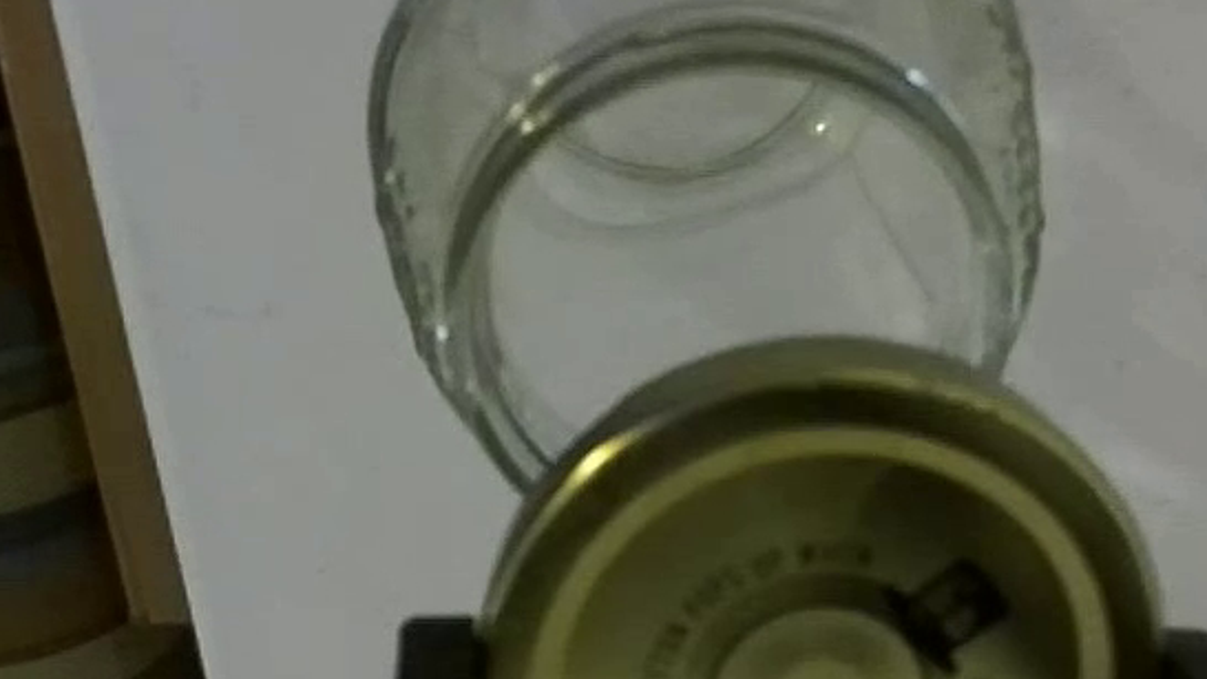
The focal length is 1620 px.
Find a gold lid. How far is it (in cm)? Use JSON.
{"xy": [821, 611], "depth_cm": 15.3}
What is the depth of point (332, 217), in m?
0.342
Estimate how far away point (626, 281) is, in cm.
33.0
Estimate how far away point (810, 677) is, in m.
0.154
